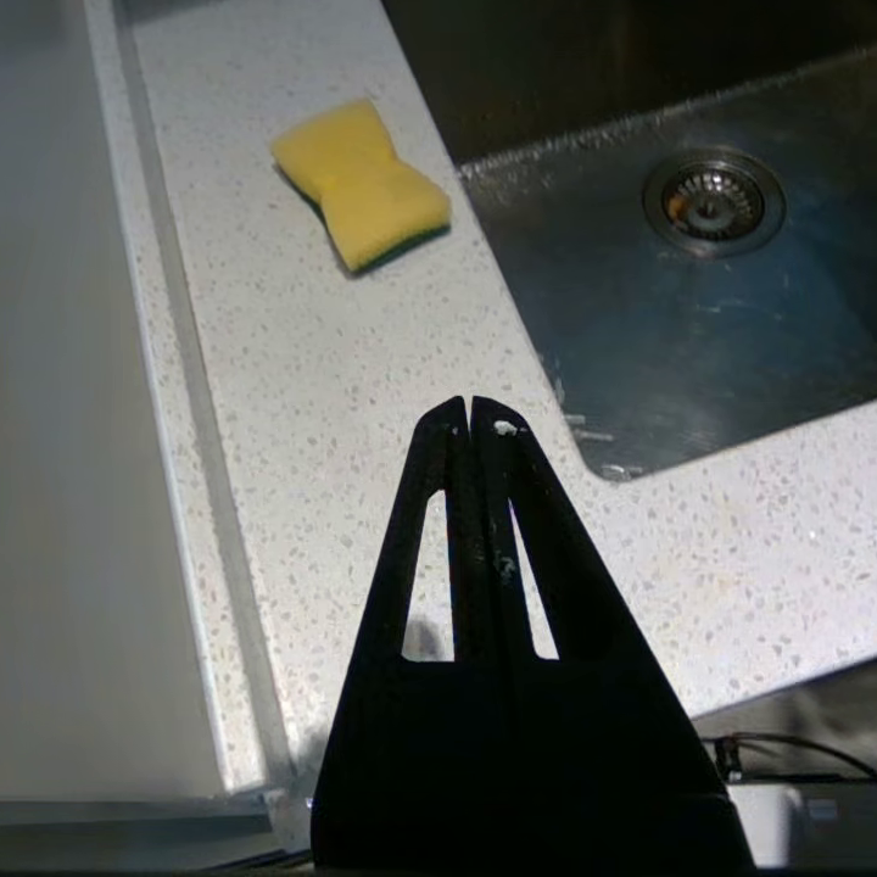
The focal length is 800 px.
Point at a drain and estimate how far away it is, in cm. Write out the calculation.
Location: (711, 193)
Endpoints: (644, 203), (783, 203)
Apparent size = 783 - 644 = 139 px
Real size ≈ 11.5 cm
Depth = focal length × real size / apparent size = 800 × 11.5 / 139 = 66.2 cm
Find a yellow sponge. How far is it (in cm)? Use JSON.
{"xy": [381, 202], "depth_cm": 38.6}
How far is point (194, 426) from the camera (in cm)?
32.6
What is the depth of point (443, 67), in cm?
61.5
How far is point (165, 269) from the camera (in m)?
0.37
